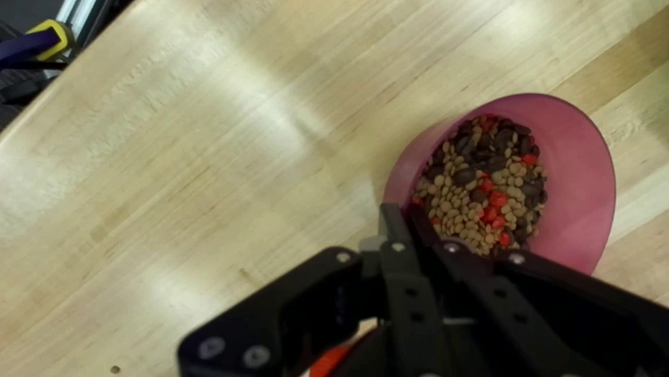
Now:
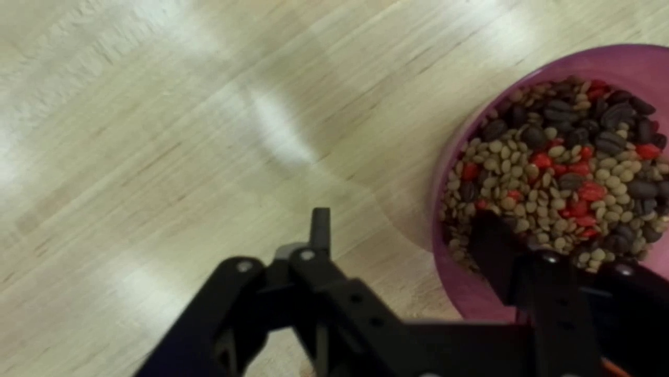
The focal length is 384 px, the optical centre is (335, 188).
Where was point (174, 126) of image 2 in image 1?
[204, 154]
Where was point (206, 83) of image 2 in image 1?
[227, 121]
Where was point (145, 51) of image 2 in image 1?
[180, 100]
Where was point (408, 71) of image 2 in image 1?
[379, 102]
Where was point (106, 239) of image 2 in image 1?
[157, 242]
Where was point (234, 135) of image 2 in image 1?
[249, 158]
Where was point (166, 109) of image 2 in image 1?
[198, 141]
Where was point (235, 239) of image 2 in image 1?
[255, 237]
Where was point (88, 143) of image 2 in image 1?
[141, 170]
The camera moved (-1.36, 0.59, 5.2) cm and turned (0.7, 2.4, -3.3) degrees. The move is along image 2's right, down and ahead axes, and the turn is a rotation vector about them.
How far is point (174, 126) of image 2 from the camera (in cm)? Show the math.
Same point in image 1: (204, 154)
Lens distortion: small
Corrected for the turn = (204, 154) rotated by (-0.7, -2.4, 3.3) degrees = (188, 150)
Parallax in y = 150 - 126 = 24 px
Pixels from centre = 150 - 188 = -38 px
Depth = (focal length * move down - pixels from centre * move ahead) / parallax = (384 * 0.59 - (-38) * 5.2) / 24 = (226.56 - (-197.6)) / 24 = 424.16 / 24 = 17.7 cm
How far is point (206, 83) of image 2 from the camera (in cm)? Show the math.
Same point in image 1: (227, 121)
Lens distortion: small
Corrected for the turn = (227, 121) rotated by (-0.7, -2.4, 3.3) degrees = (214, 118)
Parallax in y = 118 - 83 = 35 px
Pixels from centre = 118 - 188 = -70 px
Depth = (focal length * move down - pixels from centre * move ahead) / parallax = (384 * 0.59 - (-70) * 5.2) / 35 = (226.56 - (-364)) / 35 = 590.56 / 35 = 16.9 cm
